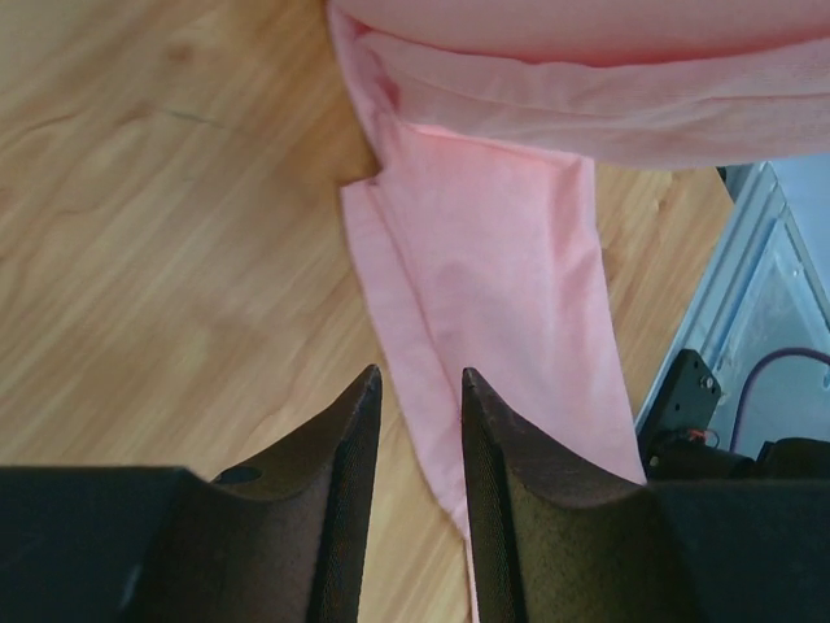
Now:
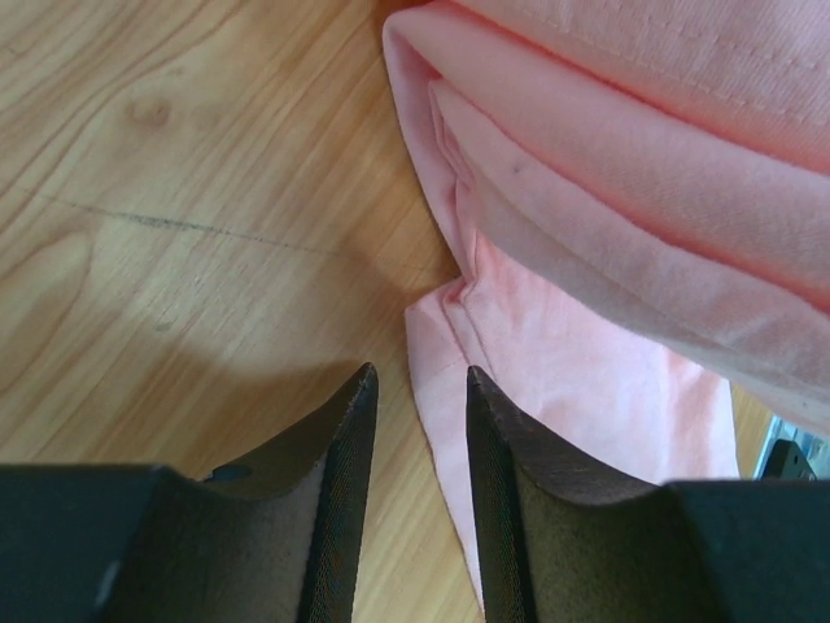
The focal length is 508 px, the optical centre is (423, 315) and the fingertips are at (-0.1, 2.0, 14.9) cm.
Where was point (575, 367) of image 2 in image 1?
[467, 237]
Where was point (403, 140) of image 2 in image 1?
[340, 79]
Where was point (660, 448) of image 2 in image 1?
[546, 318]
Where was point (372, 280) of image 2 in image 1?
[318, 168]
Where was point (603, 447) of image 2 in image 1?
[492, 309]
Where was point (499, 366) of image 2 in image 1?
[408, 230]
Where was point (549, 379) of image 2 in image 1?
[446, 244]
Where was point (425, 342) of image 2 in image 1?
[356, 214]
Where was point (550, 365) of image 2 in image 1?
[446, 233]
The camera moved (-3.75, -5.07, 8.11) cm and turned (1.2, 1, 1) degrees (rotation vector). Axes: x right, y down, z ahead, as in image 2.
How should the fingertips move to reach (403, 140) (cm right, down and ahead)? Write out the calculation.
In image 1: (340, 79)
Lens distortion: small
Without the rotation = (340, 79) rotated by (-1.2, -1, -1) degrees = (328, 93)
Shift in x = 328 − 403 = -75 px
Pixels from centre = 328 − 423 = -95 px
Depth = (focal length × move right − pixels from centre × move ahead) / shift = (508 × (-3.75) − (-95) × 8.11) / (-75) = (-1905 − (-770.45)) / (-75) = -1134.55 / (-75) = 15.1 cm
Right of the camera = (x − centre x) × depth / focal length = (403 − 423) × 15.1 / 508 = -0.6 cm
Down from the camera = (y − centre y) × depth / focal length = (140 − 315) × 15.1 / 508 = -5.2 cm
From the fingertips = (right, down, depth) − fingertips = (-0.6, -5.2, 15.1) − (-0.1, 2.0, 14.9) = (-0.5, -7.2, 0.2) cm
Is that point where the fingertips would close? no
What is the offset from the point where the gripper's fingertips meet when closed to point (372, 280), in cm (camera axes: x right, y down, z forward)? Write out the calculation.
In image 1: (318, 168)
Lens distortion: small
Without the rotation = (318, 168) rotated by (-1.2, -1, -1) degrees = (307, 181)
Shift in y = 181 − 280 = -99 px
Pixels from centre = 181 − 315 = -134 px
Depth = (focal length × move down − pixels from centre × move ahead) / shift = (508 × (-5.07) − (-134) × 8.11) / (-99) = (-2575.56 − (-1086.74)) / (-99) = -1488.82 / (-99) = 15.0 cm
Right of the camera = (x − centre x) × depth / focal length = (372 − 423) × 15.0 / 508 = -1.5 cm
Down from the camera = (y − centre y) × depth / focal length = (280 − 315) × 15.0 / 508 = -1.0 cm
From the fingertips = (right, down, depth) − fingertips = (-1.5, -1.0, 15.0) − (-0.1, 2.0, 14.9) = (-1.4, -3.0, 0.1) cm
Is that point where the fingertips would close? no
